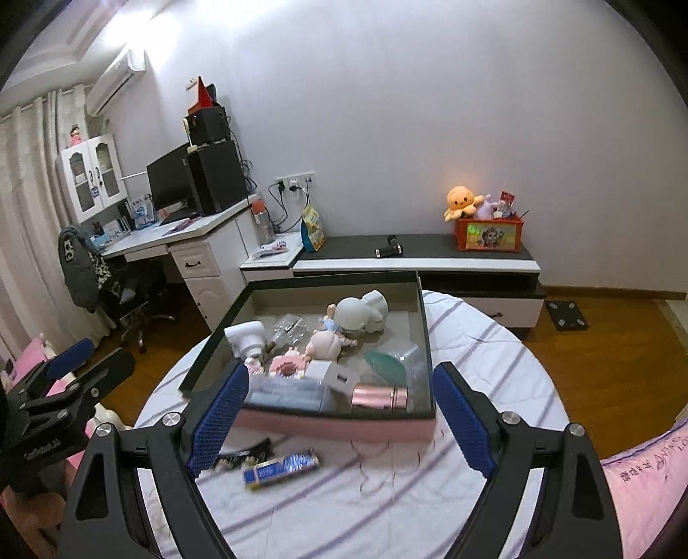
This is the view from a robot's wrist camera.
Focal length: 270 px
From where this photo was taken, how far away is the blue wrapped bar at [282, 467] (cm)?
21.3 cm
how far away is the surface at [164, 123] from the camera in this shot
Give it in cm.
128.0 cm
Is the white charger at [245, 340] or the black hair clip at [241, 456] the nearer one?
the black hair clip
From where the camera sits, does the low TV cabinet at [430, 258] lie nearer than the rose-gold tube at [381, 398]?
no
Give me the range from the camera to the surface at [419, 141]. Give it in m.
1.096 m
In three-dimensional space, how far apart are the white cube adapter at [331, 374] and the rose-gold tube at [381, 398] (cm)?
5.3 cm
